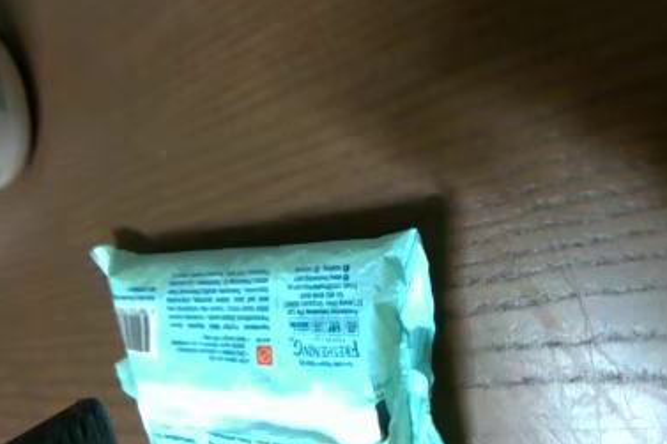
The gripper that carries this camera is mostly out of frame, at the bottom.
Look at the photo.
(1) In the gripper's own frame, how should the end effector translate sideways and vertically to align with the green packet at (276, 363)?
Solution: Left by 0.029 meters and down by 0.024 meters.
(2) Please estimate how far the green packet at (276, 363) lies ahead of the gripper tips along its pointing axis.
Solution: Roughly 0.050 meters.
